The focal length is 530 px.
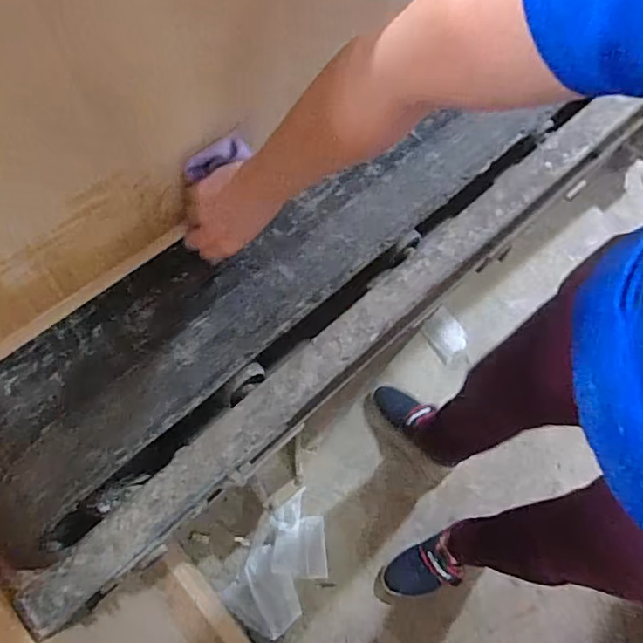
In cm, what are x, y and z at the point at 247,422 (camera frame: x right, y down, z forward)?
(-7.8, 10.6, 55.3)

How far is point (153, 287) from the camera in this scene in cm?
60.0

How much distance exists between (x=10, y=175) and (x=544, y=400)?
2.274ft

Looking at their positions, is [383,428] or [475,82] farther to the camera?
[383,428]

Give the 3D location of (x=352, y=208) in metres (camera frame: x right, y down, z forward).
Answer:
(0.036, -0.135, 0.649)

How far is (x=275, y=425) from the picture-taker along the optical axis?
0.555 meters

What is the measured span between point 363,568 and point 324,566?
8.3cm

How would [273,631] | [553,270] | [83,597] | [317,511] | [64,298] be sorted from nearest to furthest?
[83,597]
[64,298]
[273,631]
[317,511]
[553,270]

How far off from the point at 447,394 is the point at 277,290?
2.656 feet

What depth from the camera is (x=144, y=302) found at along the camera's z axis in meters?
0.592

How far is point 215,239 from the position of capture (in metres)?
0.547

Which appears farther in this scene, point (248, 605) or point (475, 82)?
point (248, 605)

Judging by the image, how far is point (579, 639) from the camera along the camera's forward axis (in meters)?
1.089

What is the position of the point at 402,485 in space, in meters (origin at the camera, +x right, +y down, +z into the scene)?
(0.184, 0.374, 1.214)

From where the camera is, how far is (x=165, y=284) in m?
0.602

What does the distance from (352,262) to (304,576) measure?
791 mm

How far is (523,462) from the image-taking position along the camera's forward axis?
4.004ft

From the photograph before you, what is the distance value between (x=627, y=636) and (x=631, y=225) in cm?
98.9

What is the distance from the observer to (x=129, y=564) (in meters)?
0.512

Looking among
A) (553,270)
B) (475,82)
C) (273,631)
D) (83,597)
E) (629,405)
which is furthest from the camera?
(553,270)

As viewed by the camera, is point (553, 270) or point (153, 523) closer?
point (153, 523)

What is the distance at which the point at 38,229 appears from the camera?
465mm

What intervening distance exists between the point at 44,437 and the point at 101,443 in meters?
0.062
